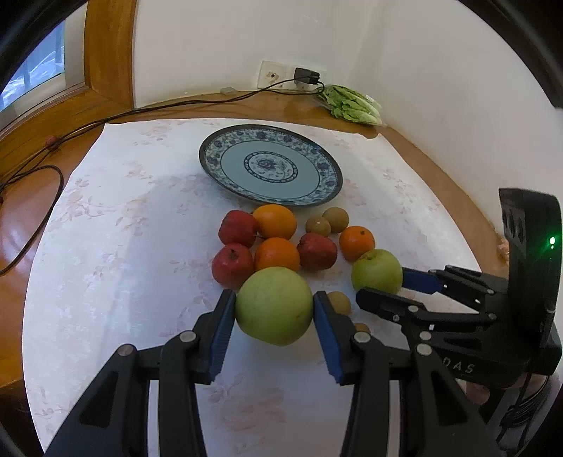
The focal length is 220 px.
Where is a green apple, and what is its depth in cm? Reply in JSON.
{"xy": [274, 300], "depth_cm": 10.3}
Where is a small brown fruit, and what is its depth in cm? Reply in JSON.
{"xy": [339, 219], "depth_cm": 20.6}
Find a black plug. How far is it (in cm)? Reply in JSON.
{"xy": [302, 75], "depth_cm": 48.8}
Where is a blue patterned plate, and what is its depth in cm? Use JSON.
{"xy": [264, 164], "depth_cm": 25.7}
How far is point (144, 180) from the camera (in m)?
0.203
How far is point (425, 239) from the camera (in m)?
0.258
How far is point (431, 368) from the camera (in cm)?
5.2
